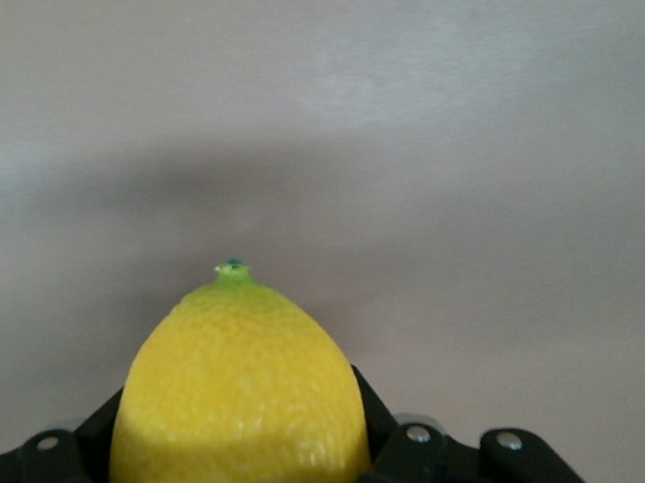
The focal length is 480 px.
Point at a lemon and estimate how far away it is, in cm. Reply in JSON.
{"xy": [242, 405], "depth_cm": 9.7}
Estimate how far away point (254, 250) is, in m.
0.238
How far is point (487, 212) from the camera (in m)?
0.229
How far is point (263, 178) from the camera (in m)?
0.232
